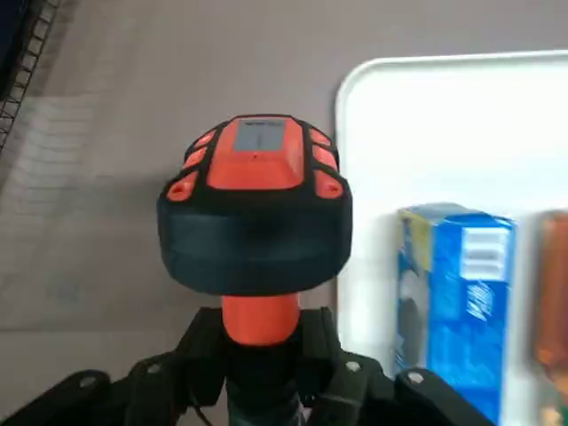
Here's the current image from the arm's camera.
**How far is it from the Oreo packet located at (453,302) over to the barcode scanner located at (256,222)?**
0.184 m

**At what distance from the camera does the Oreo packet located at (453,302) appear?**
0.218 m

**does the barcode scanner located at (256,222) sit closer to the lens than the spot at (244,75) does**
Yes

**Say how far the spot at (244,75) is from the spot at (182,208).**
0.204 m

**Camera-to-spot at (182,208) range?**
0.087 m

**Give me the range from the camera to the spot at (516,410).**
0.286 m

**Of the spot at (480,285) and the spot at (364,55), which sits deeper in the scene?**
The spot at (364,55)

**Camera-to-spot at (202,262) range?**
0.087 m

